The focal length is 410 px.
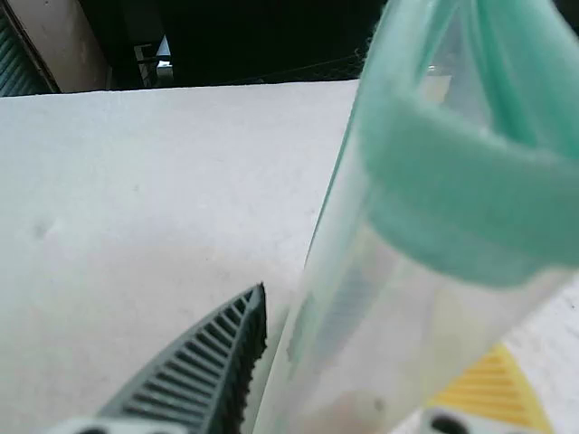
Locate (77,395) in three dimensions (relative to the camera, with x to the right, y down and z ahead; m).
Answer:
(-0.116, 0.097, 0.223)

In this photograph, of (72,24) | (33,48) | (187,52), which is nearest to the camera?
(187,52)

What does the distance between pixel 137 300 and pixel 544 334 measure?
257mm

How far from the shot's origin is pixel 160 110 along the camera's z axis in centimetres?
41.5

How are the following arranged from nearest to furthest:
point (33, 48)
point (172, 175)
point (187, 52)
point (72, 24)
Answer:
point (172, 175)
point (187, 52)
point (33, 48)
point (72, 24)

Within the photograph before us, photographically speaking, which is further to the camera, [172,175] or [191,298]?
[172,175]

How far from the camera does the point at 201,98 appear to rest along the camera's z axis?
1.416 ft

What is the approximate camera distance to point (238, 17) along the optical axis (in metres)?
0.61

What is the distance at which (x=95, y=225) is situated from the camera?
12.14 inches

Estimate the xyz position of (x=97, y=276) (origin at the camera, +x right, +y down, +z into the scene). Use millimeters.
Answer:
(-130, 40, 277)

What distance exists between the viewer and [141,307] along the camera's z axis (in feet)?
0.86

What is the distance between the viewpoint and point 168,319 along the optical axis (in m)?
0.26

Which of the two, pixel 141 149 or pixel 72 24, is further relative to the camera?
pixel 72 24

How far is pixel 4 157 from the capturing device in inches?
14.15

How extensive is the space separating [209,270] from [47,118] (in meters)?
0.26

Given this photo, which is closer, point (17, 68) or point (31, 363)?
point (31, 363)

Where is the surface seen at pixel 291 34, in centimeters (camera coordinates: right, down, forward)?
(0.3, -28.6, 64.2)

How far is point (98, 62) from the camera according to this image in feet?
4.11

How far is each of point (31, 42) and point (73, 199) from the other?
762mm

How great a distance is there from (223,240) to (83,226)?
0.11 m

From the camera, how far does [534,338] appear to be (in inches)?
9.91

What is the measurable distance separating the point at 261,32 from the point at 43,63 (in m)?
0.58

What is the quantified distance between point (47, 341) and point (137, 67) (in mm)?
1428
